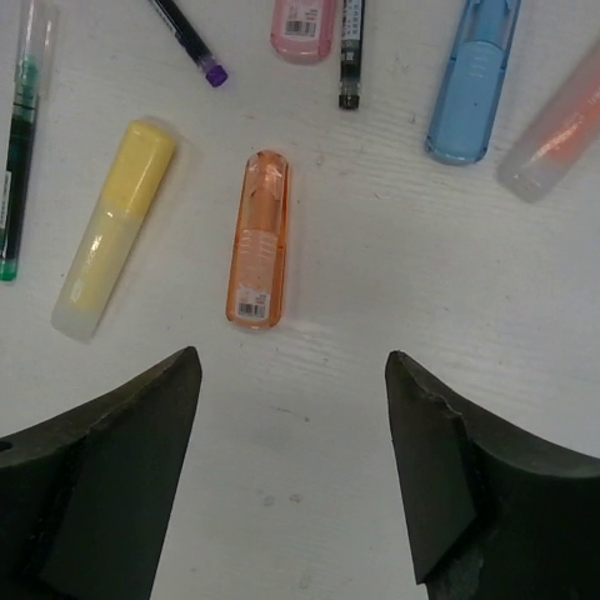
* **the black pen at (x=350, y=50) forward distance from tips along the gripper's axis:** 0.143 meters
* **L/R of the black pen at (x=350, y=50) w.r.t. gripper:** right
